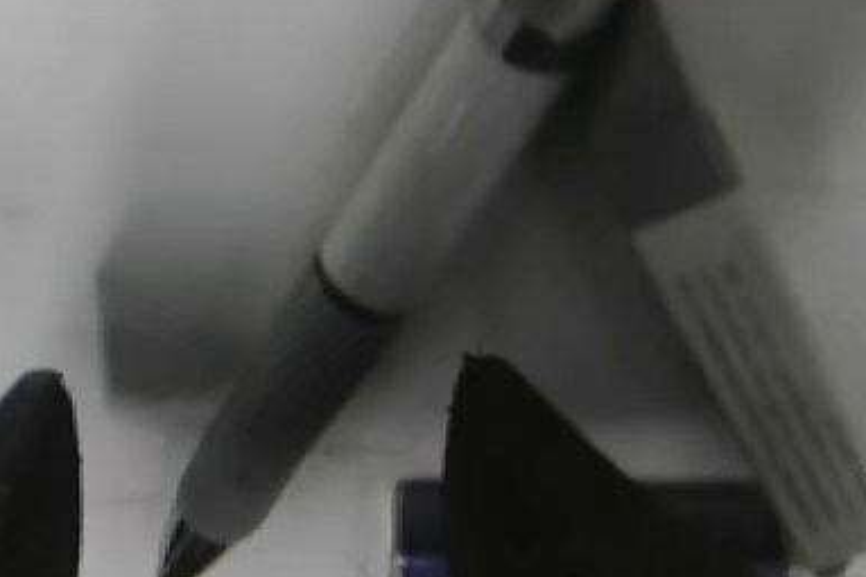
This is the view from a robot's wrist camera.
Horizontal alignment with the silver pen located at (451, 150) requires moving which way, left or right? Confirmed: right.
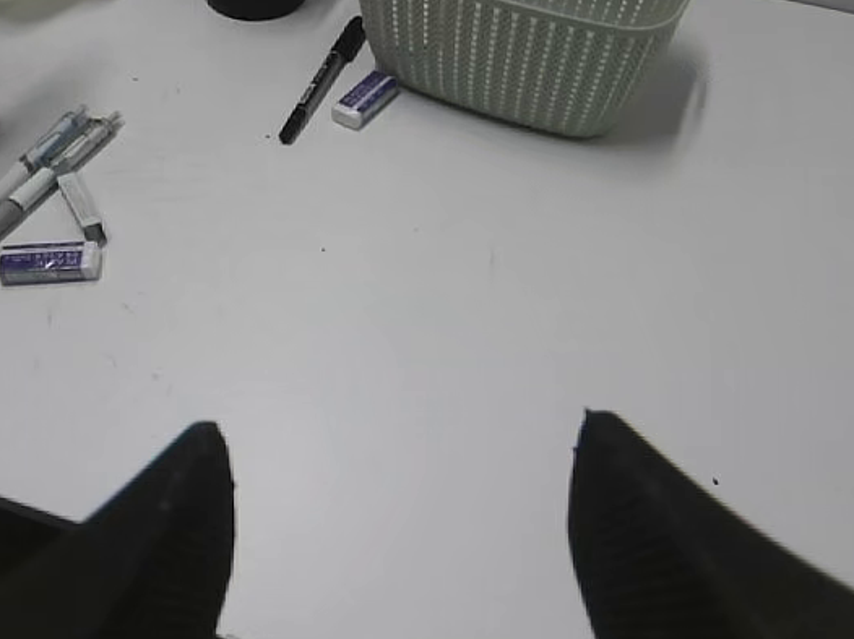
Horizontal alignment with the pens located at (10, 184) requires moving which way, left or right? Confirmed: left.
